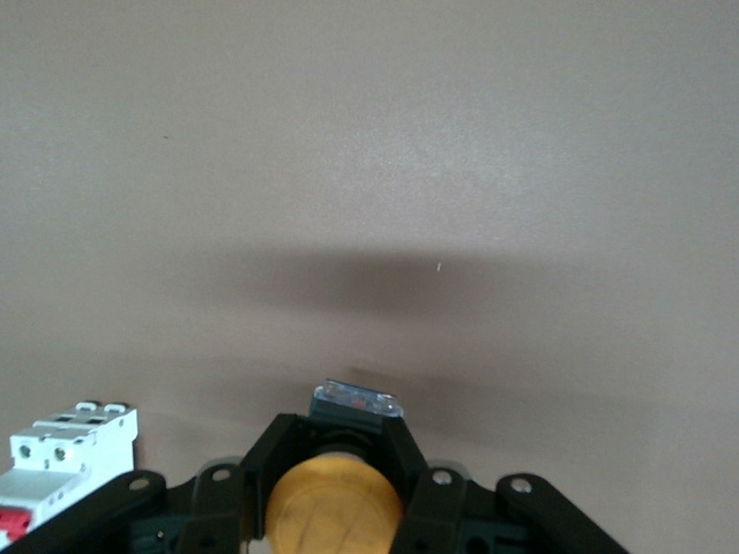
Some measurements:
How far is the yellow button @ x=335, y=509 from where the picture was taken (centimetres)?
Around 11.9 cm

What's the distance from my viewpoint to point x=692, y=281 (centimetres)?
Around 20.9 cm

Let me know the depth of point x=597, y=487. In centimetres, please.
Around 22.4 cm

